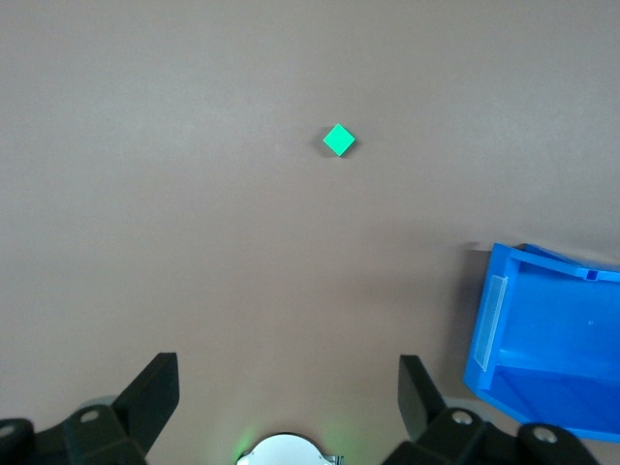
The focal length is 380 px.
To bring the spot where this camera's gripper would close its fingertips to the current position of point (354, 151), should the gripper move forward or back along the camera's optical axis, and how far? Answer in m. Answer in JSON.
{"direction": "forward", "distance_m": 0.422}

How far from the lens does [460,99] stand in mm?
570

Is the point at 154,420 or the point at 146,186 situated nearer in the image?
the point at 154,420

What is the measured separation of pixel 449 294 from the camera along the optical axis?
2.020ft

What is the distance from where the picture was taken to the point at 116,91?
584 mm

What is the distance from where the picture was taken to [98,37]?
572 millimetres

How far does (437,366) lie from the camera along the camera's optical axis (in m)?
0.637

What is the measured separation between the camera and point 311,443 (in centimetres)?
66.2

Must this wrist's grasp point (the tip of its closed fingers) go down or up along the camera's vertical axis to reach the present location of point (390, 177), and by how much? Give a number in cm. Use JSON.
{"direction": "up", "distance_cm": 15.5}

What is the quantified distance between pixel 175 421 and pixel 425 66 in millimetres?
733

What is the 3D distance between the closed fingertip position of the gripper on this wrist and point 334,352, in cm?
49.7

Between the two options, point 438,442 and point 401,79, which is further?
point 401,79

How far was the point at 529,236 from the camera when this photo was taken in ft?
1.953

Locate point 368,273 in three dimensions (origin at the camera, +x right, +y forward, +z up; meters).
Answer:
(0.091, 0.616, -0.061)

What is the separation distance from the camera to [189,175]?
60.2 cm

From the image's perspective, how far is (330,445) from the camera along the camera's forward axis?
2.199 ft

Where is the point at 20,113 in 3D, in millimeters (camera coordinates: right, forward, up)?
(-467, 595, 196)

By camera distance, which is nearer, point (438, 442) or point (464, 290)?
point (438, 442)

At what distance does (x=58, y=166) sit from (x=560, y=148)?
31.44 inches

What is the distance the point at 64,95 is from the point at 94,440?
0.660 m

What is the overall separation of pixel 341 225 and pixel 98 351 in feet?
1.584

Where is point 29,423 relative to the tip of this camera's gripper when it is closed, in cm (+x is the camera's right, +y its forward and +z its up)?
(-6.7, -6.2, 1.1)

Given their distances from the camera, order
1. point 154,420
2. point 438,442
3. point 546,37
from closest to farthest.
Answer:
point 438,442 → point 154,420 → point 546,37

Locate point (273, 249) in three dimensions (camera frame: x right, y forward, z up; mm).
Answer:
(-64, 616, -21)

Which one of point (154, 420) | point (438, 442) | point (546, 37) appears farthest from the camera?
point (546, 37)

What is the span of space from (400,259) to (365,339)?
14.9 centimetres

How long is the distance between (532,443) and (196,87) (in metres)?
0.610
